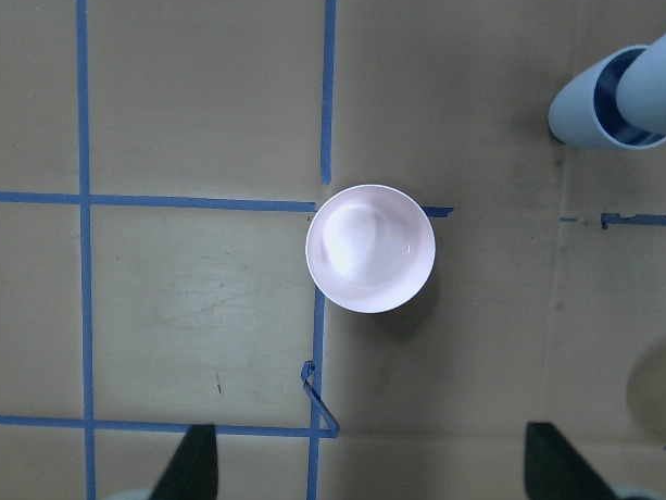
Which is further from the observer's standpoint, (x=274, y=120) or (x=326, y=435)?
(x=326, y=435)

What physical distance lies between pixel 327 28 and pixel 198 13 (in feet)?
0.408

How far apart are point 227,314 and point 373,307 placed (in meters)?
0.154

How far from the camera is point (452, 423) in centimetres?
53.2

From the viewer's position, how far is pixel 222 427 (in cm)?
53.5

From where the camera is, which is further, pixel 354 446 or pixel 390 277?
pixel 354 446

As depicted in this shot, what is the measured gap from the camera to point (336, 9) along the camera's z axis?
476mm

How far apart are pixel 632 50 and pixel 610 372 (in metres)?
0.321

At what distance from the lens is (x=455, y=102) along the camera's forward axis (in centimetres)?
48.7

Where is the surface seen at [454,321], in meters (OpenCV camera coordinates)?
(0.125, 0.073, 0.517)

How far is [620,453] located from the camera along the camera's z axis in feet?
1.755

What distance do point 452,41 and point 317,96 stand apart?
13.9 centimetres

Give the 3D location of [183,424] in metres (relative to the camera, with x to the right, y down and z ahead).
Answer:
(-0.159, 0.185, 0.535)

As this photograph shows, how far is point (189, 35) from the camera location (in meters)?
0.481

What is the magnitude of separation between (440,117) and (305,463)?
1.264 feet

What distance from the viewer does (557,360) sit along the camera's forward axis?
1.711 feet

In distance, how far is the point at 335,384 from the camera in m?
0.527

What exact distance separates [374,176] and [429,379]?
0.219m

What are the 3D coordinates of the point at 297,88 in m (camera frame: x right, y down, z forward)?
(-0.035, -0.157, 0.487)

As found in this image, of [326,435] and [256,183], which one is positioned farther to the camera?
[326,435]

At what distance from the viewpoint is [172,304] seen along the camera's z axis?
20.37 inches
